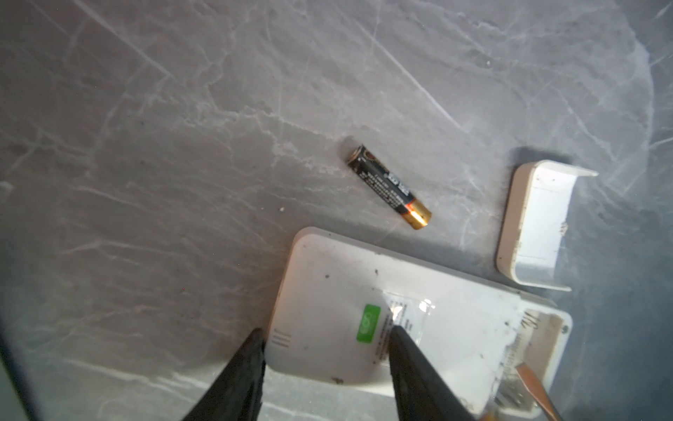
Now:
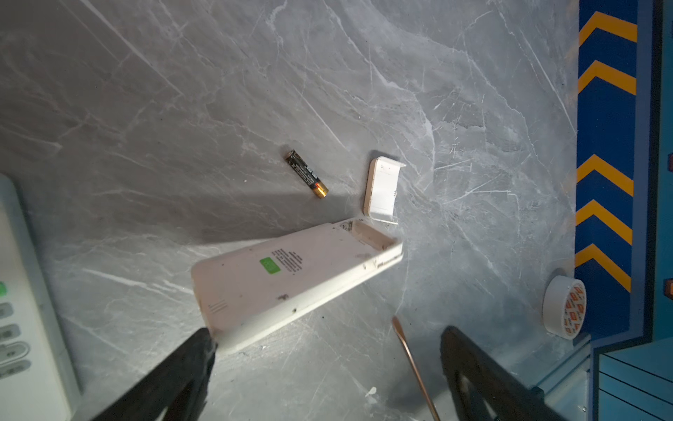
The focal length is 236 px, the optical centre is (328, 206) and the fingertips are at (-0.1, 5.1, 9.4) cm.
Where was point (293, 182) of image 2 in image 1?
[365, 202]
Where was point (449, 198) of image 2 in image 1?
out of view
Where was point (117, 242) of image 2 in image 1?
[102, 320]
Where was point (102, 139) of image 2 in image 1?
[63, 167]
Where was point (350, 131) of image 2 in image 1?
[471, 93]
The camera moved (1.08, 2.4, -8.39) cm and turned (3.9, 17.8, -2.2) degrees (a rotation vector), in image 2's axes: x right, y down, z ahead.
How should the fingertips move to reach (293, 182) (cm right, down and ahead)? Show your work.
Match in image 1: (365, 202)
Lens distortion: small
Corrected for the turn = (365, 202) rotated by (-3.9, -17.8, 2.2) degrees = (291, 218)
Shift in y = 218 − 182 = 36 px
Pixels from centre = 218 − 206 = 12 px
Depth = (focal length × move down − pixels from centre × move ahead) / shift = (236 × 2.4 − 12 × (-8.39)) / 36 = (566.4 − (-100.68)) / 36 = 667.08 / 36 = 18.5 cm
Right of the camera = (x − centre x) × depth / focal length = (293 − 328) × 18.5 / 236 = -2.7 cm
Down from the camera = (y − centre y) × depth / focal length = (182 − 206) × 18.5 / 236 = -1.9 cm
From the fingertips = (right, down, depth) − fingertips = (-2.7, -1.9, 18.5) − (-0.1, 5.1, 9.4) = (-2.6, -7.0, 9.1) cm
Between the fingers? no
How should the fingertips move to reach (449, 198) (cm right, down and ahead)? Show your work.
Match in image 1: out of view, so can't triangulate
Estimated depth ≈ 27.6 cm
Right of the camera ≈ 14.3 cm
Down from the camera ≈ -0.9 cm
From the fingertips = (right, down, depth) − fingertips = (14.3, -0.9, 27.6) − (-0.1, 5.1, 9.4) = (14.4, -6.0, 18.2) cm
Between the fingers? no
